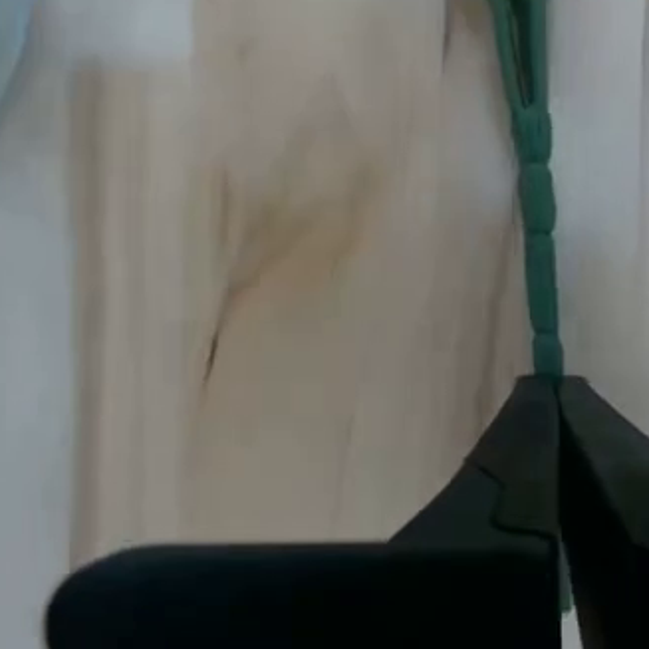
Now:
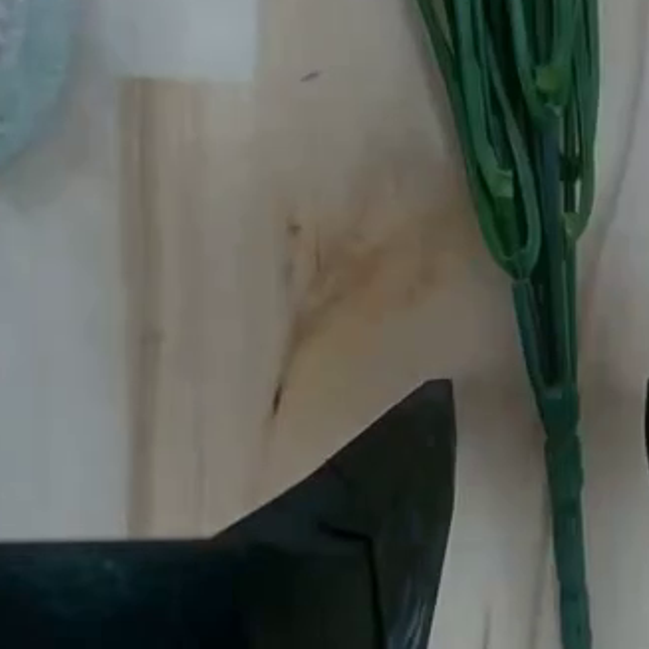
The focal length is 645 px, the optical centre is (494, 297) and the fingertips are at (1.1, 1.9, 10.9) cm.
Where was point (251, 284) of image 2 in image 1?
[189, 246]
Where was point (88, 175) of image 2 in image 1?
[41, 152]
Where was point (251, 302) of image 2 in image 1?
[188, 263]
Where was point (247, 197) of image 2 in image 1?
[185, 166]
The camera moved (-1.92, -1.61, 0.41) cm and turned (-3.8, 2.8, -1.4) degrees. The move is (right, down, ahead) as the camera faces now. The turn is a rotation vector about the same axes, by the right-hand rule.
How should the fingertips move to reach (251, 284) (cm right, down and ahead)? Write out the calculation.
In image 1: (189, 246)
Lens distortion: small
Corrected for the turn = (189, 246) rotated by (3.8, -2.8, 1.4) degrees = (149, 193)
Disparity in x = 149 - 251 = -102 px
Pixels from centre = 149 - 494 = -345 px
Depth = (focal length * move right - pixels from centre * move ahead) / disparity = (645 * (-1.92) - (-345) * 0.41) / (-102) = (-1238.4 - (-141.45)) / (-102) = -1096.95 / (-102) = 10.8 cm
Right of the camera = (x - centre x) * depth / focal length = (251 - 494) * 10.8 / 645 = -4.1 cm
Down from the camera = (y - centre y) * depth / focal length = (284 - 297) * 10.8 / 645 = -0.2 cm
From the fingertips = (right, down, depth) - fingertips = (-4.1, -0.2, 10.8) - (1.1, 1.9, 10.9) = (-5.2, -2.1, -0.1) cm
Between the fingers? no
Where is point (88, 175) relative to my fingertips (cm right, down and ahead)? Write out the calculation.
In image 1: (41, 152)
Lens distortion: small
Corrected for the turn = (41, 152) rotated by (3.8, -2.8, 1.4) degrees = (-12, 88)
Disparity in x = -12 - 88 = -100 px
Pixels from centre = -12 - 494 = -506 px
Depth = (focal length * move right - pixels from centre * move ahead) / disparity = (645 * (-1.92) - (-506) * 0.41) / (-100) = (-1238.4 - (-207.46)) / (-100) = -1030.94 / (-100) = 10.3 cm
Right of the camera = (x - centre x) * depth / focal length = (88 - 494) * 10.3 / 645 = -6.5 cm
Down from the camera = (y - centre y) * depth / focal length = (175 - 297) * 10.3 / 645 = -1.9 cm
From the fingertips = (right, down, depth) - fingertips = (-6.5, -1.9, 10.3) - (1.1, 1.9, 10.9) = (-7.6, -3.8, -0.6) cm
Between the fingers? no
